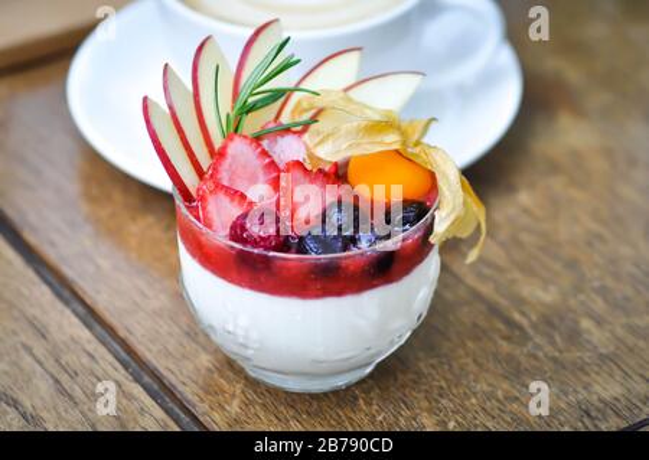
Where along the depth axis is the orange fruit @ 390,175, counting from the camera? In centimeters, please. 49.3 cm
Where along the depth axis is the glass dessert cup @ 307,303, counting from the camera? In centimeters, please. 48.5 cm
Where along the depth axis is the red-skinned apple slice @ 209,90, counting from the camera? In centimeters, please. 51.7 cm
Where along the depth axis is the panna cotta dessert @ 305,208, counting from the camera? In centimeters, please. 48.0 cm
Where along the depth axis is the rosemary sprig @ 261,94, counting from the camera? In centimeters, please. 52.3 cm
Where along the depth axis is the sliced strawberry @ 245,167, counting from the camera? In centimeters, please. 49.0 cm
